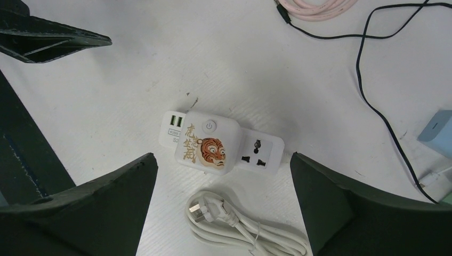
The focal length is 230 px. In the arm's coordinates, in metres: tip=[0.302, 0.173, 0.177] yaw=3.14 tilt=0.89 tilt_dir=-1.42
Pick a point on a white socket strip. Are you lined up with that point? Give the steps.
White socket strip: at (259, 152)
Going straight down, the gripper lands at: (238, 148)
Gap right in the image ≈ 0.017 m
Gap up in the image ≈ -0.007 m
Image right, in the arm's axes = (cos(yaw), sin(yaw)) = (cos(3.14), sin(3.14)) = (-1.000, 0.002)
Image up, in the arm's axes = (-sin(yaw), cos(yaw)) = (-0.002, -1.000)
Move = gap right * image right + gap up * image up = 0.017 * (-1.000, 0.002) + (-0.007) * (-0.002, -1.000) = (-0.017, 0.007) m
New position = tip + move = (0.302, 0.173) + (-0.017, 0.007) = (0.285, 0.180) m
Length of the move = sqrt((-0.017)^2 + 0.007^2) = 0.018 m
Lined up (within 0.02 m)? 0.018 < 0.02, so yes
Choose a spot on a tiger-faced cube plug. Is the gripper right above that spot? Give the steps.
Tiger-faced cube plug: at (206, 143)
Going straight down, the gripper lands at: (238, 148)
Gap right in the image ≈ -0.027 m
Gap up in the image ≈ 0.006 m
Image right, in the arm's axes = (cos(yaw), sin(yaw)) = (cos(3.14), sin(3.14)) = (-1.000, 0.002)
Image up, in the arm's axes = (-sin(yaw), cos(yaw)) = (-0.002, -1.000)
Move = gap right * image right + gap up * image up = -0.027 * (-1.000, 0.002) + 0.006 * (-0.002, -1.000) = (0.027, -0.006) m
New position = tip + move = (0.302, 0.173) + (0.027, -0.006) = (0.329, 0.167) m
Length of the move = sqrt(0.027^2 + (-0.006)^2) = 0.028 m
Lined up (within 0.02 m)? 0.028 >= 0.02, so no
